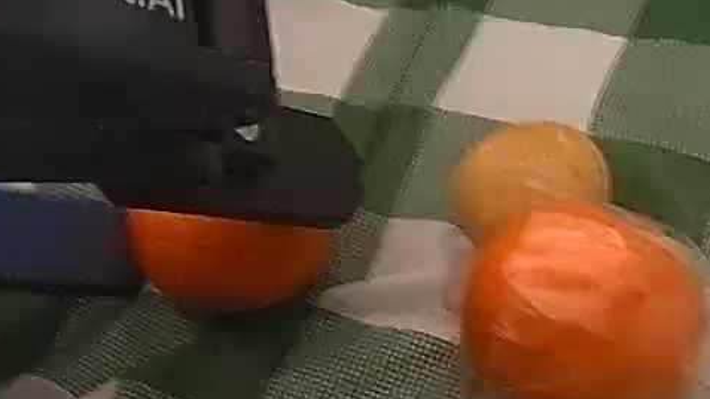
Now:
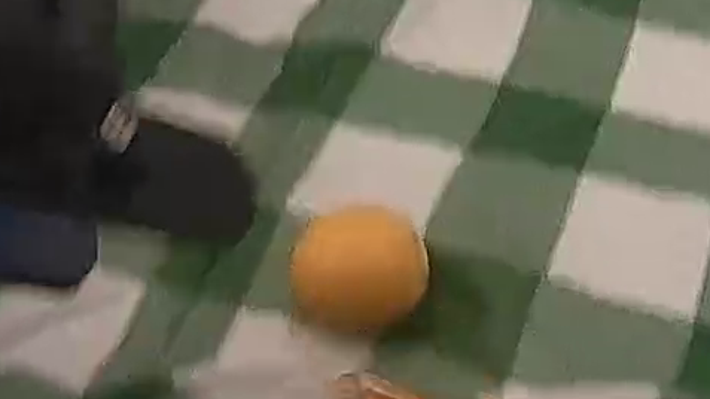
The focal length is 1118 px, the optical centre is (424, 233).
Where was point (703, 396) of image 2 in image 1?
out of view
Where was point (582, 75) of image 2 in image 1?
out of view
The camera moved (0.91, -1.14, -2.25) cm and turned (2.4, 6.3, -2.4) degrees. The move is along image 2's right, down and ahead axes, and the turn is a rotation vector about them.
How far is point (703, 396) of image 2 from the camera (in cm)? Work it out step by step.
Same point in image 1: out of view, so can't triangulate
Depth by eye ≈ 21.8 cm
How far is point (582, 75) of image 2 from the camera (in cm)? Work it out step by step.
Same point in image 1: out of view, so can't triangulate
Depth by eye ≈ 27.9 cm
